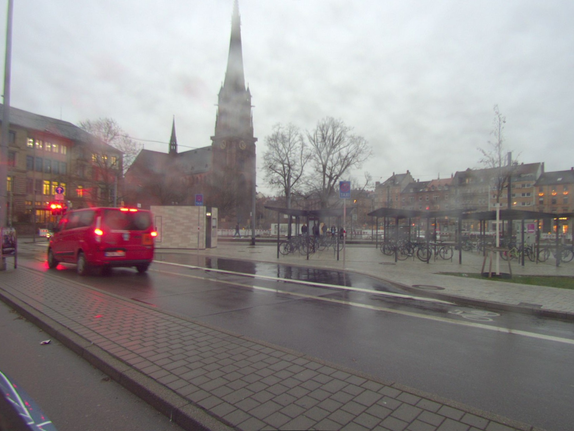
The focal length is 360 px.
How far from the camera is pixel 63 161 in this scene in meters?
78.6

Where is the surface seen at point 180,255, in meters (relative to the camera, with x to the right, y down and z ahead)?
(-5.86, 2.13, 19.96)

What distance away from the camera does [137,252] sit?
34.2ft

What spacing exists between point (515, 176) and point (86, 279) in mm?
13565

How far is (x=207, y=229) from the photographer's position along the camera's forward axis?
24.8 meters

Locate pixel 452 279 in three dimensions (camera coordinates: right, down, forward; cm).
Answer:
(515, 193, 1094)

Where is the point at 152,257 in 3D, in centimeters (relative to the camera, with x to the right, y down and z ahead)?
(-399, 122, 1078)

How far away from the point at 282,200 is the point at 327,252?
4199 cm

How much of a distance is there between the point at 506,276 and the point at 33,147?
279ft

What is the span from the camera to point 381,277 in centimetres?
1094

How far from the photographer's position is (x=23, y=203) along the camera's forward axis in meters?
70.1

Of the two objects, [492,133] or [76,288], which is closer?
[76,288]

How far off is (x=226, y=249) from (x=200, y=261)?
2782 millimetres

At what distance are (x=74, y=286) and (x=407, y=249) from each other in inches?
566

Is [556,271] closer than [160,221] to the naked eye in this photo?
No

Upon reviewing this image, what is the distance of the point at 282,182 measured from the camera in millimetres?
66924

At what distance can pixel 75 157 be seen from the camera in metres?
80.7

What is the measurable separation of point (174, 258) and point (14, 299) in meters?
16.9

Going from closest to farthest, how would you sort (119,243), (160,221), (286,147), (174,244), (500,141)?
(119,243), (160,221), (500,141), (174,244), (286,147)

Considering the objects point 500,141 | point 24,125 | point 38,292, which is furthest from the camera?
point 24,125

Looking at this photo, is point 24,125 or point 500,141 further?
point 24,125

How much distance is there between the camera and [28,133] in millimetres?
71312

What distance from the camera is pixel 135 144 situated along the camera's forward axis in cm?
6817
